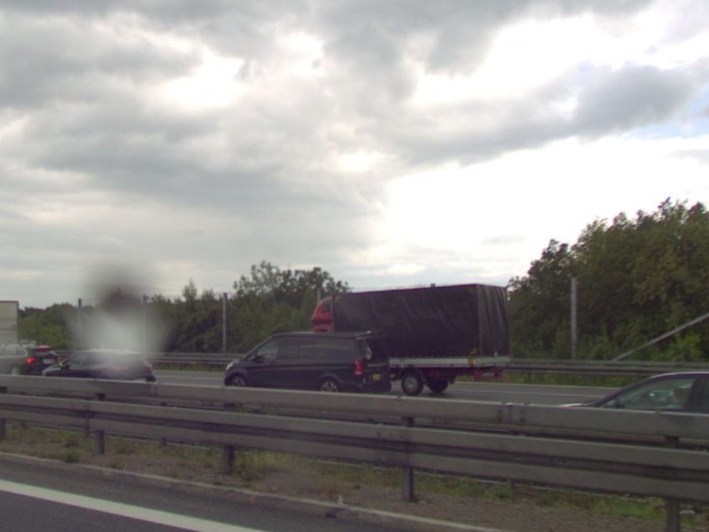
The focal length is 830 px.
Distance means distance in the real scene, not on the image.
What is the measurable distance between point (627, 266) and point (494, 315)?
1583 inches

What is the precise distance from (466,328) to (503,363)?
1.46m

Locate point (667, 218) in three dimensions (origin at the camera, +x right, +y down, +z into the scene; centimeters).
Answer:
(2139, -310, 6288)

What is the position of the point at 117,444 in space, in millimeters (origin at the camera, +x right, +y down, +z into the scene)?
(-4089, 2994, 13836)

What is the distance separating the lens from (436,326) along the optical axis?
25.4 meters

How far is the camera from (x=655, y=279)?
5667 centimetres

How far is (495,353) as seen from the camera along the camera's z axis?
24532 mm

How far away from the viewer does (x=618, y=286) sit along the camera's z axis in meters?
59.8

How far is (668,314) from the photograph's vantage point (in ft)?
182

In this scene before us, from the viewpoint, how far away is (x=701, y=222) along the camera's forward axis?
64.1 meters

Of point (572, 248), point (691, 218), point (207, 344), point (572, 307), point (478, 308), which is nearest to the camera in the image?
point (478, 308)

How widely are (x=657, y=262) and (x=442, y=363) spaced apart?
127 feet

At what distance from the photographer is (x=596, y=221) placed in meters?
72.6

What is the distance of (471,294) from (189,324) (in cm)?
2747

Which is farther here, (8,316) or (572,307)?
(8,316)

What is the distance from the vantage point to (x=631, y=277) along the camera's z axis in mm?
58879

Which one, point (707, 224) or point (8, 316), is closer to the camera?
point (8, 316)

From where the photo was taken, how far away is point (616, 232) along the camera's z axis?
6450cm

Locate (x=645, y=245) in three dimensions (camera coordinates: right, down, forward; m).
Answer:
(19.20, -1.19, 60.30)

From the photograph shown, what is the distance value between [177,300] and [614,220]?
3136cm

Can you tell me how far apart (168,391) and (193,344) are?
4059cm

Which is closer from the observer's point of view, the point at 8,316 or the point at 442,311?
the point at 442,311

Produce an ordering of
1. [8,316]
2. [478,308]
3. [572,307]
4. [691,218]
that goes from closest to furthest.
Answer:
[478,308] → [572,307] → [8,316] → [691,218]
